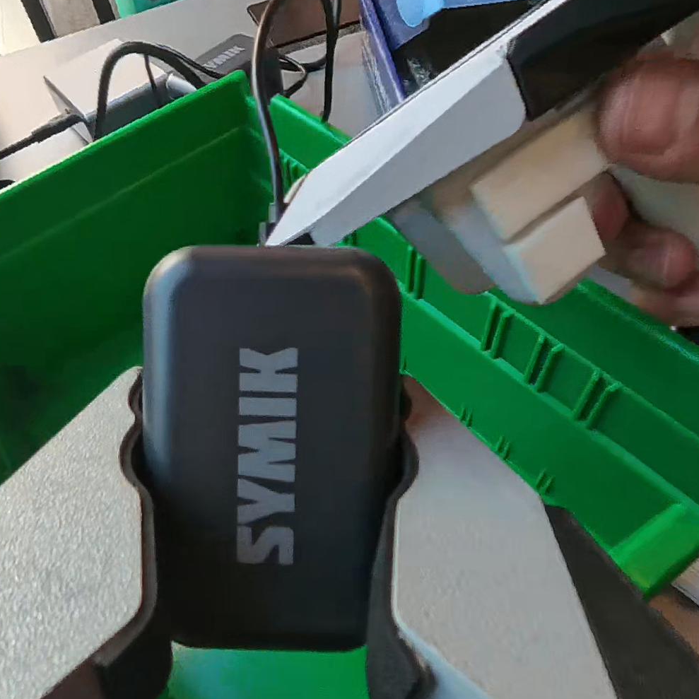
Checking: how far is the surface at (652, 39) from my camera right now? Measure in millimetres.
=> 130 millimetres.
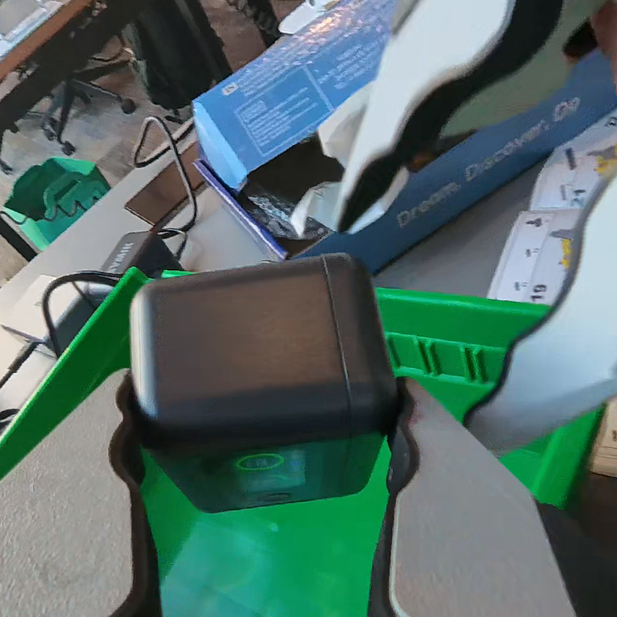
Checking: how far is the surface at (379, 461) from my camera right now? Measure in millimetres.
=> 313 millimetres.
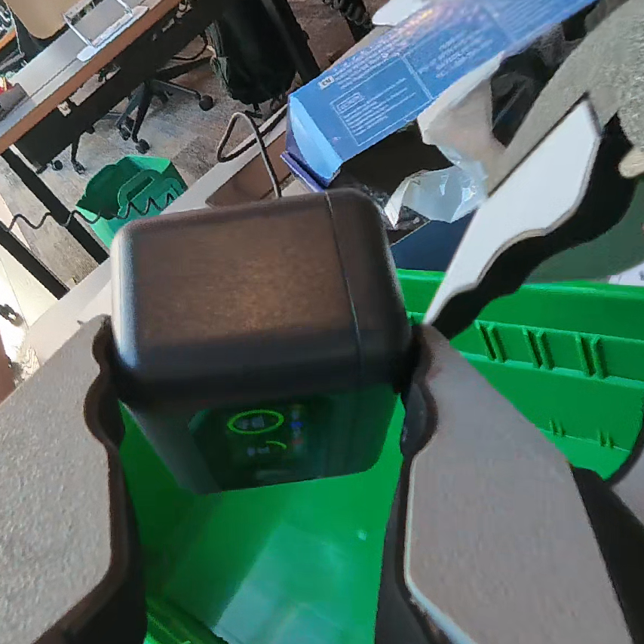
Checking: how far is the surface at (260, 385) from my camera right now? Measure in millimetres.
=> 116 millimetres.
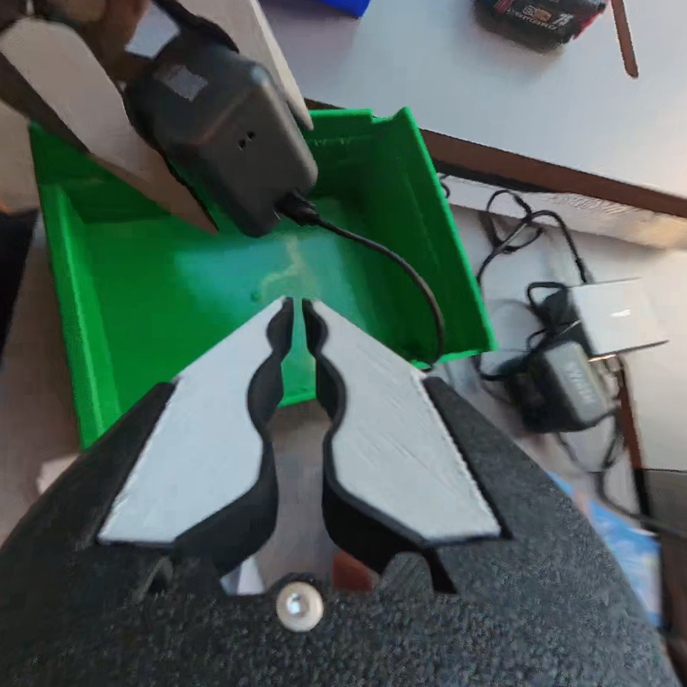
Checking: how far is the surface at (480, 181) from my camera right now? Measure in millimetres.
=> 463 millimetres.
